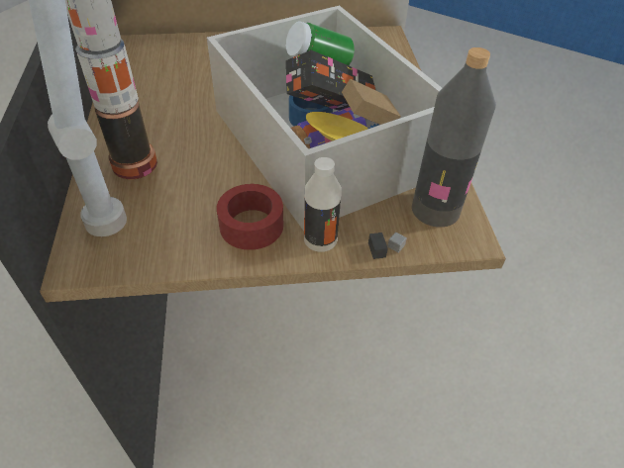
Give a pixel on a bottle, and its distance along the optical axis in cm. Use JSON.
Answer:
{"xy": [455, 142], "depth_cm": 81.3}

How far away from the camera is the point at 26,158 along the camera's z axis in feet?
2.695

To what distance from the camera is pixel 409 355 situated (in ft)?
5.797

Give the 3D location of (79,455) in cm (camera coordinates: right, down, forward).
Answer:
(-66.3, 63.4, 152.9)

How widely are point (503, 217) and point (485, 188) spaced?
0.571 ft

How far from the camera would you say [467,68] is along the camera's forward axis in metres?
0.758

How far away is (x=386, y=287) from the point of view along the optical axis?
1.950 m

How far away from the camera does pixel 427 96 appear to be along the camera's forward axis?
0.966 meters

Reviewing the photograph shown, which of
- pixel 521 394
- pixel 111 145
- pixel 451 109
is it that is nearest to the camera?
pixel 451 109

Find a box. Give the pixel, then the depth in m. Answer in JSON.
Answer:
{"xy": [369, 103], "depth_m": 0.910}

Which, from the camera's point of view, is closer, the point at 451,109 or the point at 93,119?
the point at 451,109

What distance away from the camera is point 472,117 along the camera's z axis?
30.55 inches

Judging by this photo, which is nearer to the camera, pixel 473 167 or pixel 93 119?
pixel 473 167

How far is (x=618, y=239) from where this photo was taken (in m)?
2.132

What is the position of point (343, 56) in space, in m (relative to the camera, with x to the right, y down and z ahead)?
(0.060, -0.343, 1.040)

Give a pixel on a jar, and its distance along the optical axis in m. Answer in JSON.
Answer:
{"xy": [319, 42], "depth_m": 0.999}

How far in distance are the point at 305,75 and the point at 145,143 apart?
12.54 inches

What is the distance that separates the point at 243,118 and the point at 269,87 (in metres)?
0.198

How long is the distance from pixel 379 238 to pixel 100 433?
115.4 cm

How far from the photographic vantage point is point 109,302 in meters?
1.202
